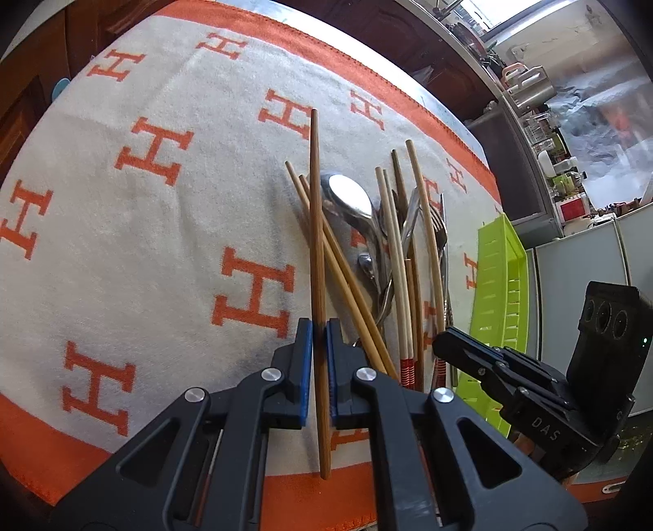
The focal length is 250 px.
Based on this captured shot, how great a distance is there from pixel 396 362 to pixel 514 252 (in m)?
0.311

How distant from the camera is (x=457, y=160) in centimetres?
33.9

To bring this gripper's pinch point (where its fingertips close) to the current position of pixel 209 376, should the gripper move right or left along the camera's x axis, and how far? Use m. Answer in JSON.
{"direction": "left", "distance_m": 0.060}

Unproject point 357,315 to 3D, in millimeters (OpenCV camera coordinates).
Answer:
(24, 38, 157)

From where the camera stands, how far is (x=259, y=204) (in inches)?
6.14

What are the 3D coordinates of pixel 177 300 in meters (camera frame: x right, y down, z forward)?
(-0.077, 0.024, 0.118)

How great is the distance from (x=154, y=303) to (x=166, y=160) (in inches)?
3.46

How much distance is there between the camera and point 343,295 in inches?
6.26

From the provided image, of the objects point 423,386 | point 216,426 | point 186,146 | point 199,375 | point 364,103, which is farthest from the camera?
point 364,103

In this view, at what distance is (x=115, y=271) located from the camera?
0.337ft

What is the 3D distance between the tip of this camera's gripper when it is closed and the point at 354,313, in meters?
0.035

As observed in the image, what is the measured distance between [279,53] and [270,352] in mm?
282

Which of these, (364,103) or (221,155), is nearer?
(221,155)

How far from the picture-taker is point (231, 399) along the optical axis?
6.9 cm

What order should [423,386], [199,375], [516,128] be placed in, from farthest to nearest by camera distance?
1. [516,128]
2. [423,386]
3. [199,375]

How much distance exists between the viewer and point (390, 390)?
7.0 centimetres

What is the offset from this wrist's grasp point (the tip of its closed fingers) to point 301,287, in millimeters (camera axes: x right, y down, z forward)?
(-11, -15, 27)

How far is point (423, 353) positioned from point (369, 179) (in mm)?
161

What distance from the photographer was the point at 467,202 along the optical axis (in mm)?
317

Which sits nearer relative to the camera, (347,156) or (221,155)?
(221,155)

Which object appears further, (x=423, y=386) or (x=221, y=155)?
(x=423, y=386)

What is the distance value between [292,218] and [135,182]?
0.107 m

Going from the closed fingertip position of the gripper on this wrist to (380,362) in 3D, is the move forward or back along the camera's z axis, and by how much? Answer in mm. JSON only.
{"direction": "forward", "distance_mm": 25}

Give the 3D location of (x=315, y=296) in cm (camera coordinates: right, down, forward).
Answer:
(-0.2, 2.0, 12.5)

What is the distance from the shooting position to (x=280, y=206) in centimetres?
16.3

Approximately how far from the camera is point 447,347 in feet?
0.456

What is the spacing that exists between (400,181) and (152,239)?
0.712 feet
